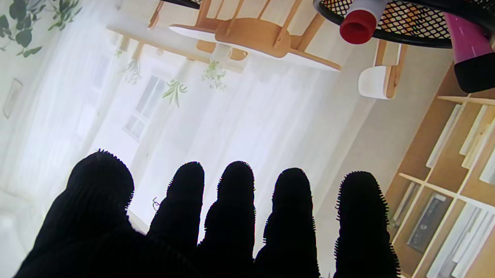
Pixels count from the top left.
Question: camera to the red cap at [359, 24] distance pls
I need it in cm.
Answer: 12.5 centimeters

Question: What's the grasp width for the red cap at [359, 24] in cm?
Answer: 1.4 centimeters

